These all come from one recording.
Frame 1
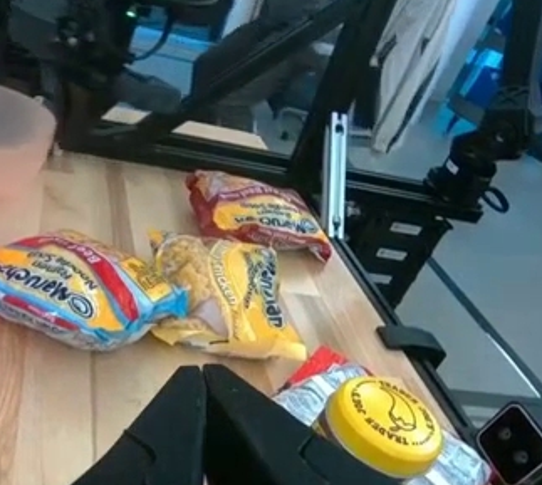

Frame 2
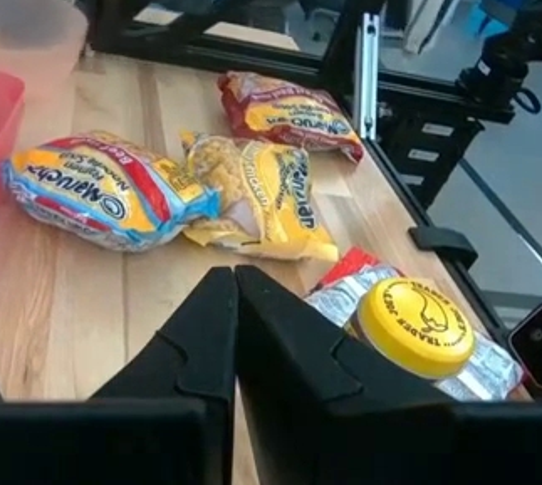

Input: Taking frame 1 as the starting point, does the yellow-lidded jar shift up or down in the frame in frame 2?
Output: up
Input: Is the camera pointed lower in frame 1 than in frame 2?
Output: no
